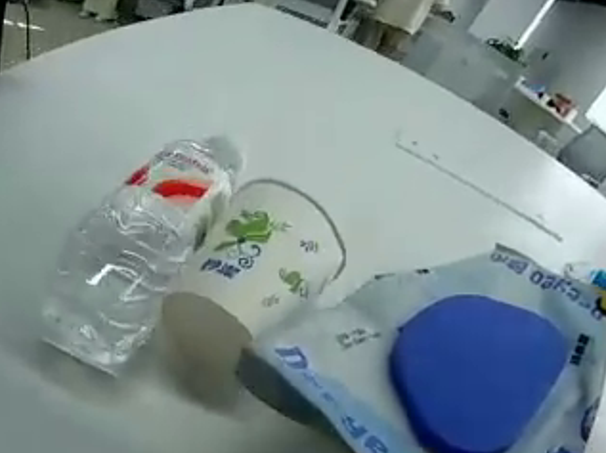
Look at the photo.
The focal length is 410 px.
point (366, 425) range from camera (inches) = 4
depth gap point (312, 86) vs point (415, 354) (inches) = 17
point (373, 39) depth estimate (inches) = 103
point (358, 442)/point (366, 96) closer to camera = point (358, 442)
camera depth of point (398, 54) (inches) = 104
